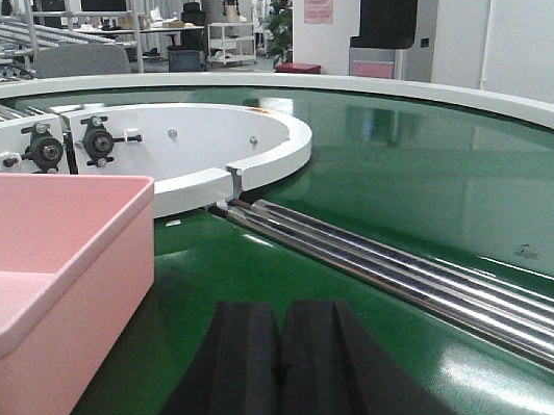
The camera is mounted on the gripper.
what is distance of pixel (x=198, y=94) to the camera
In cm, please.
Close to 146.4 centimeters.
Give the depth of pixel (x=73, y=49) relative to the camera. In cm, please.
It's roughly 218.8 centimeters from the lens.
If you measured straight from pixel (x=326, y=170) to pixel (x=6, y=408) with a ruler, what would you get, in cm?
I'd say 60.2 centimeters.
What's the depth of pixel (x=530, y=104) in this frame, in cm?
It's 106.7 centimeters away.
